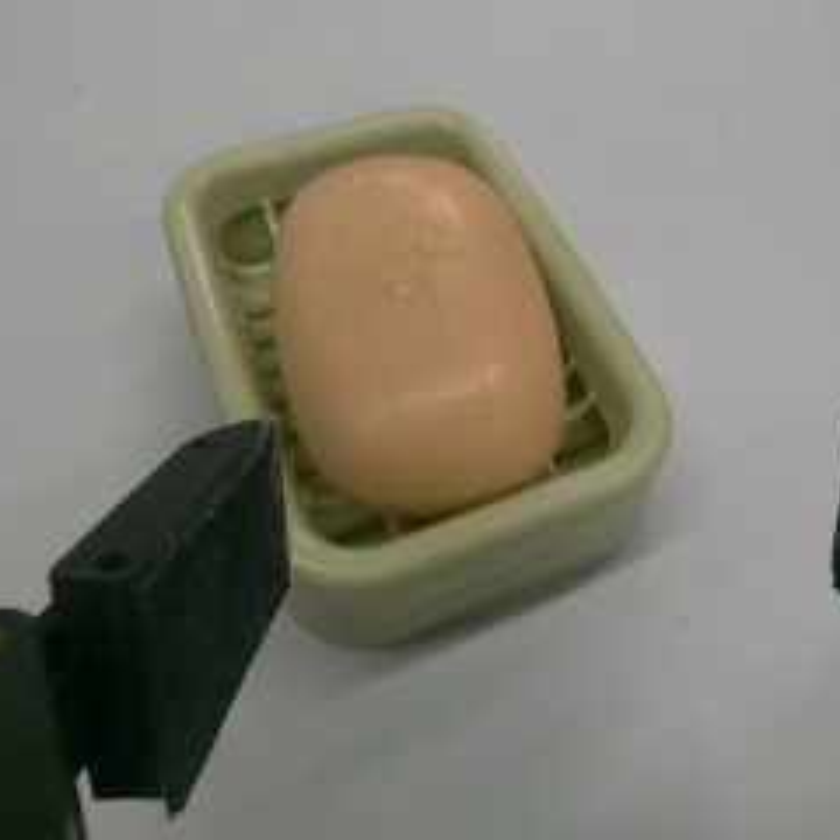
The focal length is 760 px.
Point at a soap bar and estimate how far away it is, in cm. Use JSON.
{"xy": [414, 327], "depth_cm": 14.6}
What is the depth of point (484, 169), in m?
0.191
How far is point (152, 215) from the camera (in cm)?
22.0
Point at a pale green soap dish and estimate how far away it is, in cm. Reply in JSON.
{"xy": [393, 575], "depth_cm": 13.4}
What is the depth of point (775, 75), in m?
0.267
